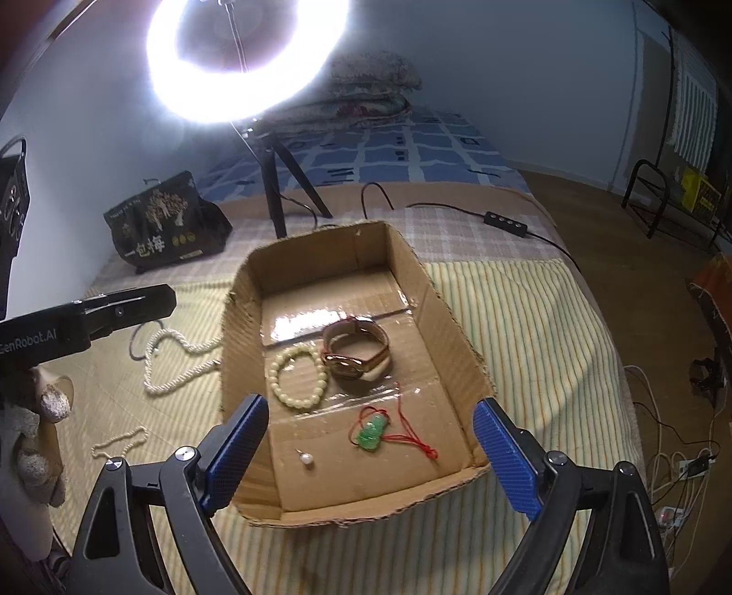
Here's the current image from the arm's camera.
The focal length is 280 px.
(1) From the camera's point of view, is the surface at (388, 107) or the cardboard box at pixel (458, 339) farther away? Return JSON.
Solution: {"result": "surface at (388, 107)"}
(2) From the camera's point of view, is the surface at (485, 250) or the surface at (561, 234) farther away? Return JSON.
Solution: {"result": "surface at (561, 234)"}
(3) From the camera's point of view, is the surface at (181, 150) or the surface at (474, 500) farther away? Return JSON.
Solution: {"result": "surface at (181, 150)"}
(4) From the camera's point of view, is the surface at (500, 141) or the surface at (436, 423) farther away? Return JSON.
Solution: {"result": "surface at (500, 141)"}
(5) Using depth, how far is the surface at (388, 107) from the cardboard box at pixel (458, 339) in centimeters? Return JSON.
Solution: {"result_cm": 102.1}
